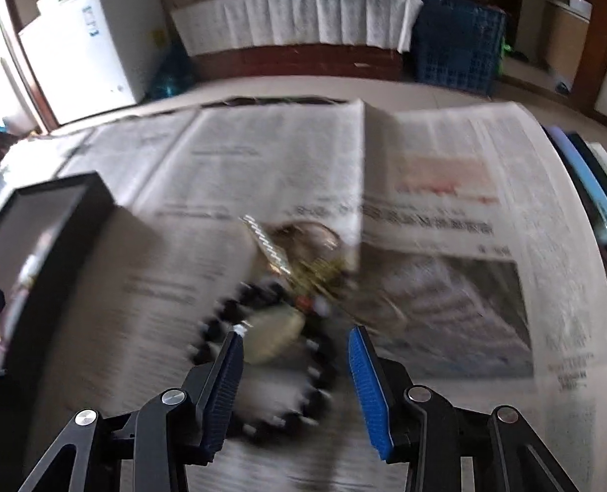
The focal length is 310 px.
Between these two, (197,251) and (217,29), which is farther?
(217,29)

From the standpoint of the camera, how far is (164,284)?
0.185 m

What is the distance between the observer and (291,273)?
175 millimetres

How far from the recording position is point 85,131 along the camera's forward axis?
370mm

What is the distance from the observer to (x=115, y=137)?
1.079 feet

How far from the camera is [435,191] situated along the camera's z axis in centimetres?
22.2

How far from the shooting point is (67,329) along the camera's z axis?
0.552 feet

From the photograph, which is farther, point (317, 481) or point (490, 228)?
point (490, 228)

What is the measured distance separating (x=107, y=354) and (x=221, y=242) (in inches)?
4.29

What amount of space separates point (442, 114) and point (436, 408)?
0.997 feet

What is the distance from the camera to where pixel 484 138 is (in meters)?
0.244

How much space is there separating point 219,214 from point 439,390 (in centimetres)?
18.6

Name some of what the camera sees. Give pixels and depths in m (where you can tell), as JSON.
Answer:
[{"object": "newspaper-covered table", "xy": [451, 480], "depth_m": 0.043}, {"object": "silver beaded strand", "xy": [265, 241]}, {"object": "black bead bracelet", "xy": [299, 410]}, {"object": "pale stone pendant", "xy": [276, 332], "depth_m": 0.152}]

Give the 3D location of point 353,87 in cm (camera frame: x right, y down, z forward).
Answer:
(23.2, -74.1, 128.0)

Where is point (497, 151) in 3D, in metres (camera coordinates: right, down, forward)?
(0.177, -0.090, 0.231)

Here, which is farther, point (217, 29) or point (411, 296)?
point (217, 29)

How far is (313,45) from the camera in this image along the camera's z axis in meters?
1.255

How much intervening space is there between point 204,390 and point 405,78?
1.640 meters
